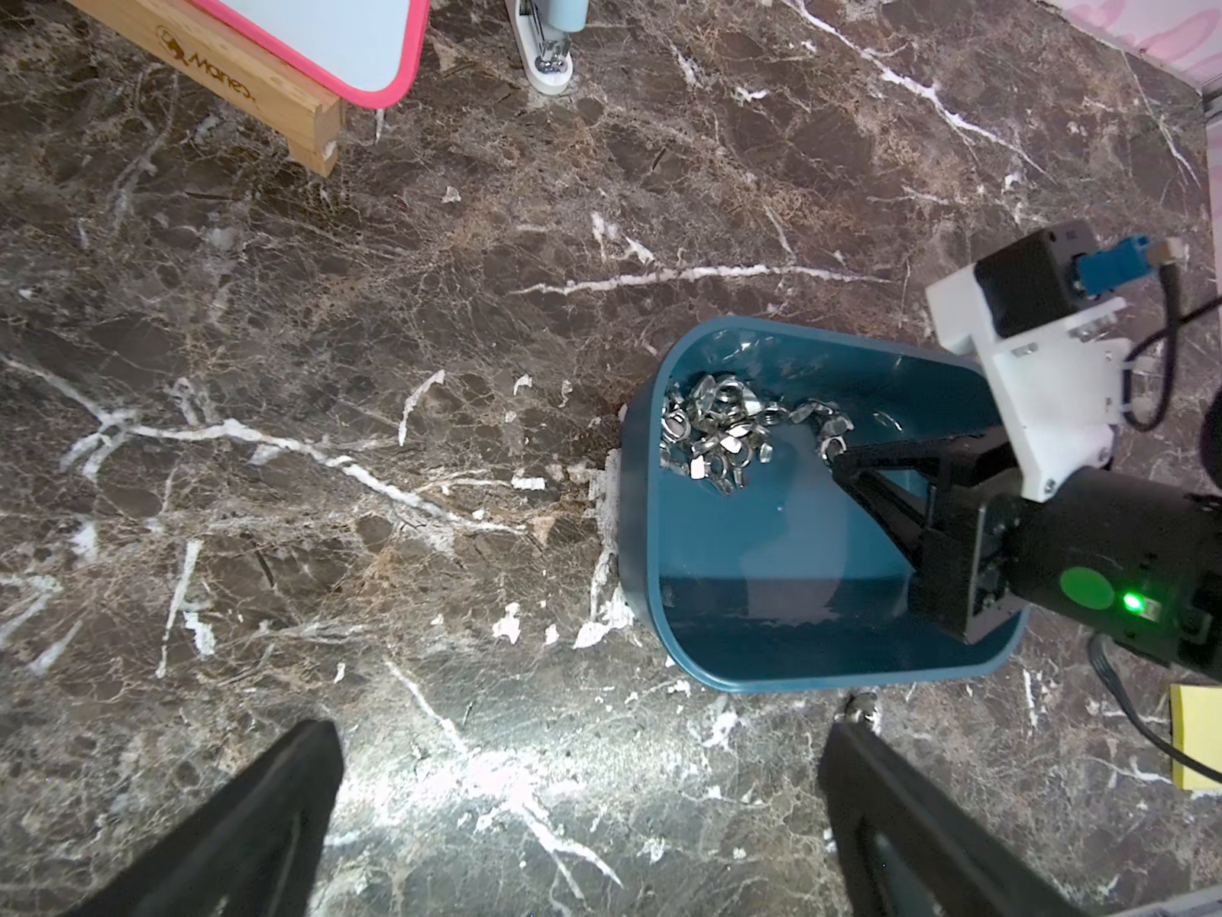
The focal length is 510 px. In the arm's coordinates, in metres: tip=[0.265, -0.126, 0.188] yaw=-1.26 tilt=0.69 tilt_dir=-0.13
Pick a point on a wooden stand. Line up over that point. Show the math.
Wooden stand: pixel (145, 30)
Spot straight below the gripper: (464, 616)
Error right in the picture ≈ -0.131 m
Error up in the picture ≈ 0.214 m
Picture right, in the arm's axes = (cos(yaw), sin(yaw)) = (cos(-1.26), sin(-1.26)) = (0.306, -0.952)
Picture up, in the arm's axes = (-sin(yaw), cos(yaw)) = (0.952, 0.306)
Move = error right * picture right + error up * picture up = -0.131 * (0.306, -0.952) + 0.214 * (0.952, 0.306) = (0.164, 0.190) m
Goal = tip + move = (0.265, -0.126) + (0.164, 0.190) = (0.429, 0.064) m
Length of the move = sqrt(0.164^2 + 0.190^2) = 0.251 m
Already lined up (within 0.02 m)? 0.251 >= 0.02, so no
